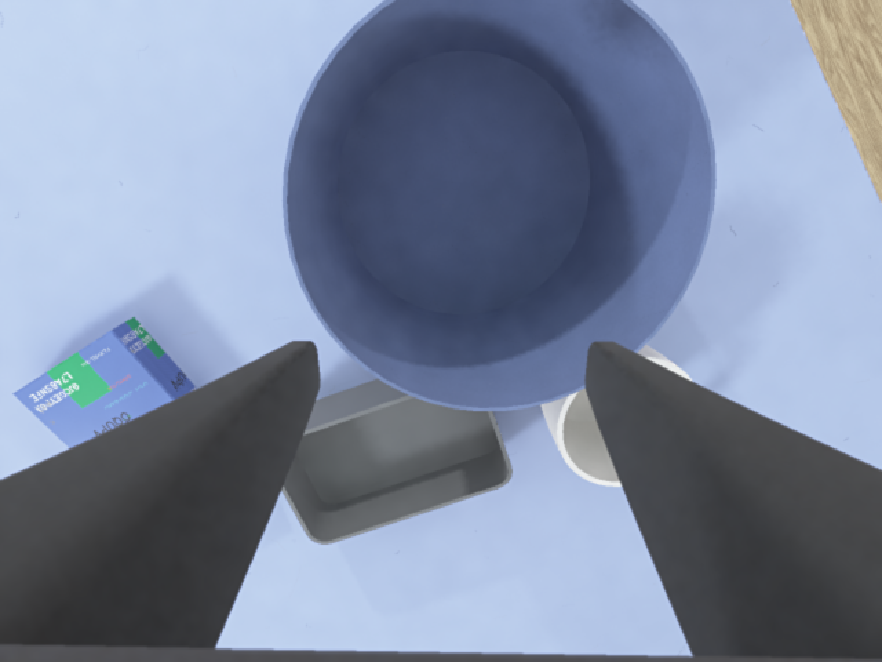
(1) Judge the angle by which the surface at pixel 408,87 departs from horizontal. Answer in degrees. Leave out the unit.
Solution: 0
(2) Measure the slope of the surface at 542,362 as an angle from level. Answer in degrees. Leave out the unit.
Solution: 89
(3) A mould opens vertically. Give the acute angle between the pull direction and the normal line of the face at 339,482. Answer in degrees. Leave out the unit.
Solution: 0
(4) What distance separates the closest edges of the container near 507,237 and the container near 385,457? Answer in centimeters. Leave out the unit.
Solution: 2
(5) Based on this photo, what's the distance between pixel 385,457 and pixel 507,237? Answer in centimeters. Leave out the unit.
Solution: 15
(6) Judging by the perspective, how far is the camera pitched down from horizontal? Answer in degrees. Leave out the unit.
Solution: 70
